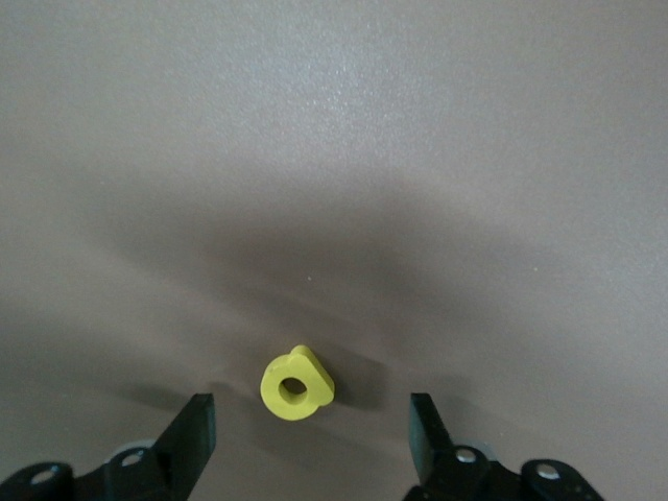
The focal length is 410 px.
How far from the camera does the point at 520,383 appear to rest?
0.538ft

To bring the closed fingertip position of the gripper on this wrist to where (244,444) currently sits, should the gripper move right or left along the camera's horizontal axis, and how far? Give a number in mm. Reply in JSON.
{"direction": "left", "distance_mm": 28}

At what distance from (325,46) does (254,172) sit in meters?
0.048

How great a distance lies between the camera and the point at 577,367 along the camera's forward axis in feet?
0.533

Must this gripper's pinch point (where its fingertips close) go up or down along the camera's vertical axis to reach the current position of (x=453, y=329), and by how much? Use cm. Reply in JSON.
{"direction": "up", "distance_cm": 3.3}

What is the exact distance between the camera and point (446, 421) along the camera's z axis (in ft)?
0.549

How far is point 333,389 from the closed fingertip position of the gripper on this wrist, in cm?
1.4

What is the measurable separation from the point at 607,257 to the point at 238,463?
0.557 feet

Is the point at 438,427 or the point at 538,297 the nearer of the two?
the point at 438,427

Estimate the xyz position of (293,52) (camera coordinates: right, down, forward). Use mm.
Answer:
(-14, -67, 134)

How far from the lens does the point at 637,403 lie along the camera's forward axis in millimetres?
166

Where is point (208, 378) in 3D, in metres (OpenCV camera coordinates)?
(-0.051, 0.049, 0.161)

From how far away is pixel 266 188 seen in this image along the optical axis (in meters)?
0.145

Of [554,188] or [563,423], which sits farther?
[563,423]

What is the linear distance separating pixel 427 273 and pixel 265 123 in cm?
8.0

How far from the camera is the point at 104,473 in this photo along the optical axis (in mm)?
104

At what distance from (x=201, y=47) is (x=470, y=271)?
12.3 cm

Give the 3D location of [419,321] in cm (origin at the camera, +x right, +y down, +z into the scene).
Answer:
(3.2, 2.6, 15.7)

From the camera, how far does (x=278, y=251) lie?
0.150 m

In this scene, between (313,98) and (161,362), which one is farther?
(161,362)

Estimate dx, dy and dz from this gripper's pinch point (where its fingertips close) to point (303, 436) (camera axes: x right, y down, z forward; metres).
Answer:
(-0.004, 0.014, 0.004)

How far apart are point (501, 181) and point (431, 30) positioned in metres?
0.056

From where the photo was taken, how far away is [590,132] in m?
0.141

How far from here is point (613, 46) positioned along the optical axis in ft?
0.443

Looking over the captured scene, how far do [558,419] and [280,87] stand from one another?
17.1 centimetres
